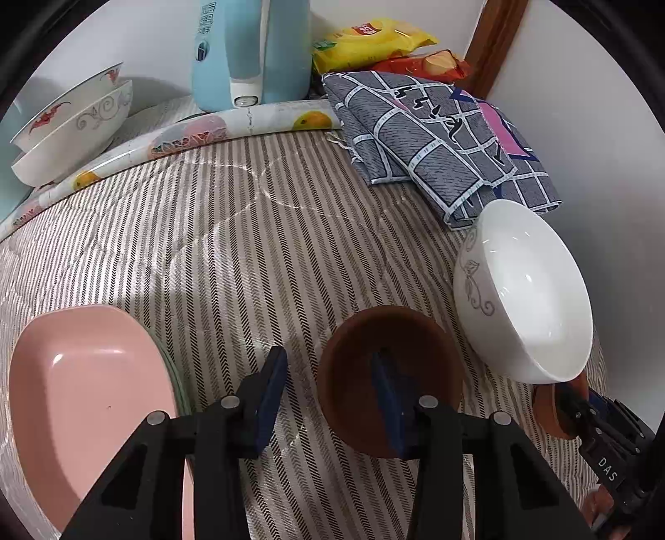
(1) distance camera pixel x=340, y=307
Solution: 14.8 centimetres
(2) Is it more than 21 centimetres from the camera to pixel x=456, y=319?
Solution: no
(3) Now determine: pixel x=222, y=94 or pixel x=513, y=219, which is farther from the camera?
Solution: pixel x=222, y=94
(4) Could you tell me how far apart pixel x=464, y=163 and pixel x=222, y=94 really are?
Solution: 23.6 centimetres
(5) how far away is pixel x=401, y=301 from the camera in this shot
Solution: 15.4 centimetres
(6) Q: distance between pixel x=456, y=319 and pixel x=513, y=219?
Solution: 8.3 centimetres
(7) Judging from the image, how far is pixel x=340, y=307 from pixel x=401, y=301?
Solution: 3.9 centimetres
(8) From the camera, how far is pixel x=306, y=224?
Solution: 17.1 centimetres
